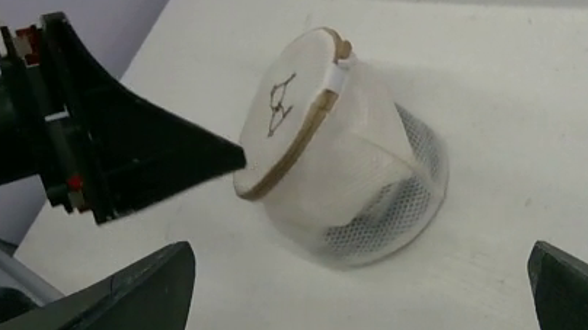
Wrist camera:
How broad is the laundry bag @ (348,165)? A rough figure will do. Write numbers in words. Answer: Twenty centimetres
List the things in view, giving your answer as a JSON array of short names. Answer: ["mesh laundry bag", "white surface", "black gripper parts"]
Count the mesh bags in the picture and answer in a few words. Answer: One mesh bag
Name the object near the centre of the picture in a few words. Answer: A white mesh laundry bag
